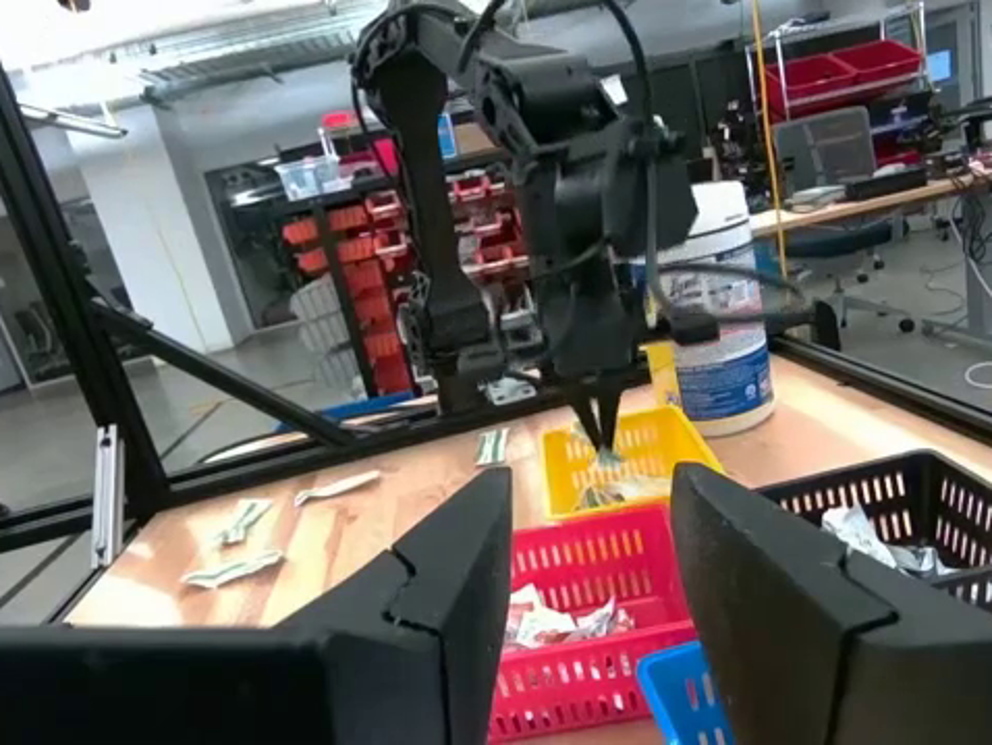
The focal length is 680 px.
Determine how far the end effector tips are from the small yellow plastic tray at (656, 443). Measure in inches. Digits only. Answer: 17.0
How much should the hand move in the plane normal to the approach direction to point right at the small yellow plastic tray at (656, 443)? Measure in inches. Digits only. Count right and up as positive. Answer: (3.7, -7.1)
